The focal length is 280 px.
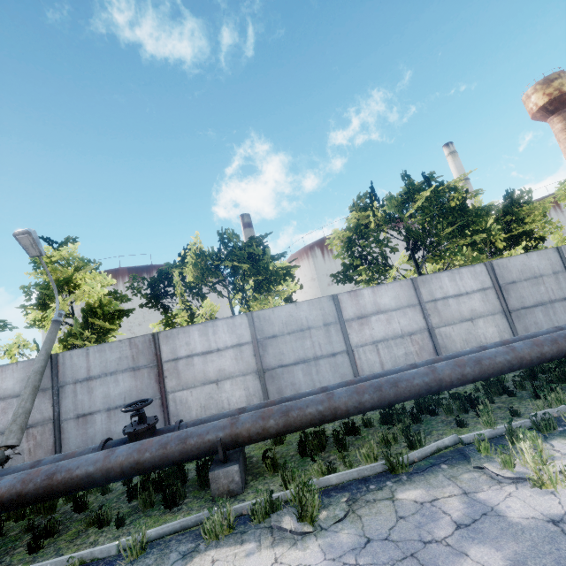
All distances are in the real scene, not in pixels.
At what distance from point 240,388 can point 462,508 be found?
20.1 ft

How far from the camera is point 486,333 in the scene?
9.62m

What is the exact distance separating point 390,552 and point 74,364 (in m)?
8.97

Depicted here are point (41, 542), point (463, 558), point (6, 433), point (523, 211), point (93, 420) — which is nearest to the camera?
point (463, 558)

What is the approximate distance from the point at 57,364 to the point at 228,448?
6231 millimetres

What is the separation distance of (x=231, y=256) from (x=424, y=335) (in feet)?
27.6

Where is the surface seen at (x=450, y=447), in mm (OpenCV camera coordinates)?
(3063, 3014, 5172)

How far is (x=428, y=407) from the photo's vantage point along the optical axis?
7.02 meters

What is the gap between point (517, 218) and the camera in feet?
44.4

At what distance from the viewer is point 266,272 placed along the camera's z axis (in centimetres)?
1321

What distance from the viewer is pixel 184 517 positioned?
4.91m

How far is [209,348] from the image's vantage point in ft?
28.6

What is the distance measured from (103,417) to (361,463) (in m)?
7.14

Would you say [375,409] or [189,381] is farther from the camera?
[189,381]

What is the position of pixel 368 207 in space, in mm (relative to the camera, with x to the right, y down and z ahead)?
(4165, -3691, 13812)

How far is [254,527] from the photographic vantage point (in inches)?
164

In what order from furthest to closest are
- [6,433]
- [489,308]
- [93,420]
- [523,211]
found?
[523,211], [489,308], [93,420], [6,433]

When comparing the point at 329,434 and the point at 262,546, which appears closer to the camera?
the point at 262,546

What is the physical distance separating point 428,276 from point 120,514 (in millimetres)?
10567

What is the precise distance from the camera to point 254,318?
29.8 ft

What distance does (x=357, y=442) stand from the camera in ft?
21.1

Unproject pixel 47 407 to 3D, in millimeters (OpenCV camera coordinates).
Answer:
(-6653, 3507, 7988)
